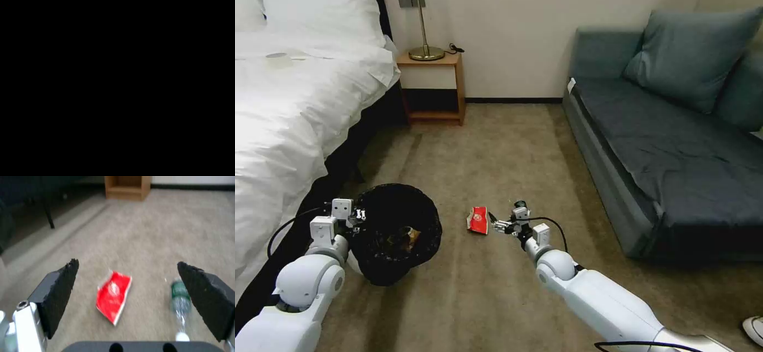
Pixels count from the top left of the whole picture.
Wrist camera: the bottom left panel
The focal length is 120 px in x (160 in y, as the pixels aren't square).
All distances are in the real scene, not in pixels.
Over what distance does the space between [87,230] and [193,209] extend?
801mm

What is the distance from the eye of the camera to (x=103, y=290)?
0.391 m

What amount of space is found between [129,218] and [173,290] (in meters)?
0.610

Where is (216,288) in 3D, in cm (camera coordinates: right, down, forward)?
(6.4, 1.2, 7.7)

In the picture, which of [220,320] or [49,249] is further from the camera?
[49,249]

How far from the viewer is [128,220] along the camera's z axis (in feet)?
2.830

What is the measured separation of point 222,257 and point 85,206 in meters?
1.089

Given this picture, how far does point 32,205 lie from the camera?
134.6 cm

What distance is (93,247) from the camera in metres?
0.666

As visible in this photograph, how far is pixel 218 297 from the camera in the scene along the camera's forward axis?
0.243ft

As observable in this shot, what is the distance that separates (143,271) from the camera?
0.507 m

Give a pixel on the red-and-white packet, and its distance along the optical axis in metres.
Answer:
(114, 296), 0.396 metres

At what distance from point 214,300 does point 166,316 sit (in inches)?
12.80

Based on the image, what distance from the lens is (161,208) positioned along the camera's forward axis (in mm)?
961

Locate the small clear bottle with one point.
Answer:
[180,303]

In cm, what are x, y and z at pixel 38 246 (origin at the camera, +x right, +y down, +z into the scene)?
(-48.1, -8.3, 71.8)

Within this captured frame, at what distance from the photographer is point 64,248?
67.9 centimetres

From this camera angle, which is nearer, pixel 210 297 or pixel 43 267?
pixel 210 297
